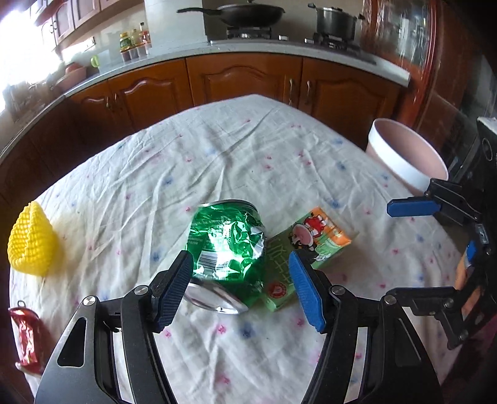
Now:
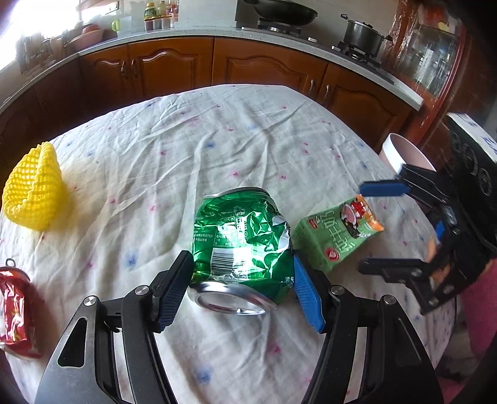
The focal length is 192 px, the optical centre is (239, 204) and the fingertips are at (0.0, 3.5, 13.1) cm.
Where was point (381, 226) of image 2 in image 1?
[349, 239]
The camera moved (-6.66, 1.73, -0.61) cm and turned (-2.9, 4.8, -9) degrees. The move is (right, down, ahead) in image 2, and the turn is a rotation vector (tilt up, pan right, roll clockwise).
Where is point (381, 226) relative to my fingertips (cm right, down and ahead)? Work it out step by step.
In image 1: (349, 239)
Lens distortion: too large to triangulate
Depth by eye ~ 14.8 cm
Right of the camera ~ 13.9 cm
Down from the camera ~ 2.2 cm
From the fingertips = (right, down, depth) - fingertips = (13.9, 2.2, 14.8) - (0.0, 3.5, 13.1) = (13.9, -1.3, 1.7) cm
If I closed now, would that point be between the fingertips? no
